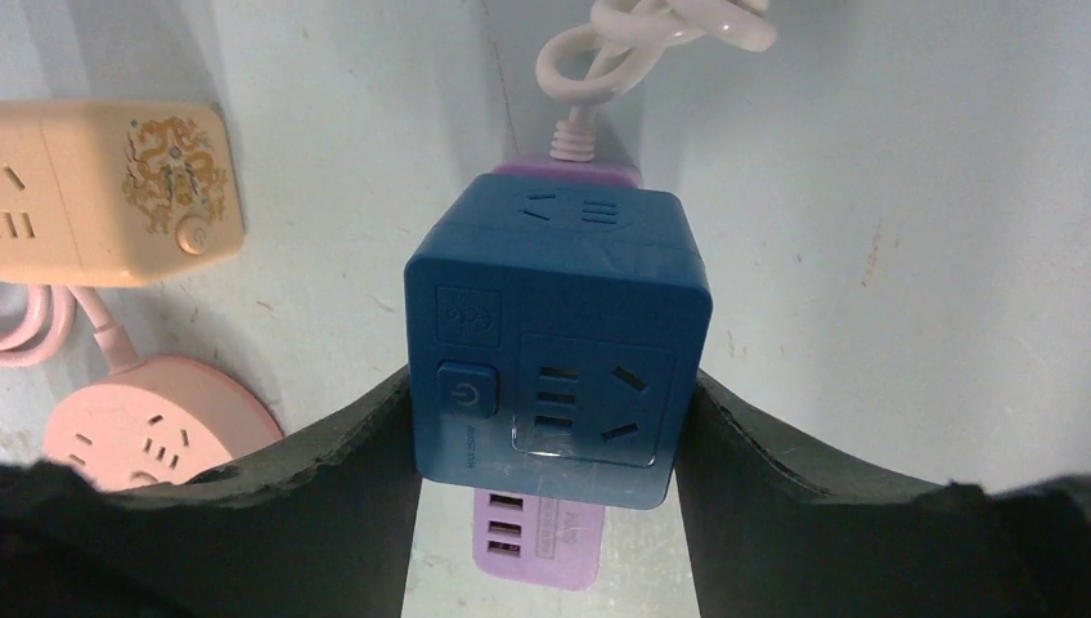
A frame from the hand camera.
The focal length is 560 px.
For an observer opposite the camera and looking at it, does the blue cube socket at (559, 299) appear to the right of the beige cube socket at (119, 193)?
no
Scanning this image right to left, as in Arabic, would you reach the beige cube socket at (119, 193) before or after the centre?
after
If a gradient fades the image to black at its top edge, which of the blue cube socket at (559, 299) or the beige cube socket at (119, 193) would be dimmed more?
the beige cube socket
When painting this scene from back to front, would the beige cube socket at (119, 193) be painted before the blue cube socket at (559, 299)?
yes
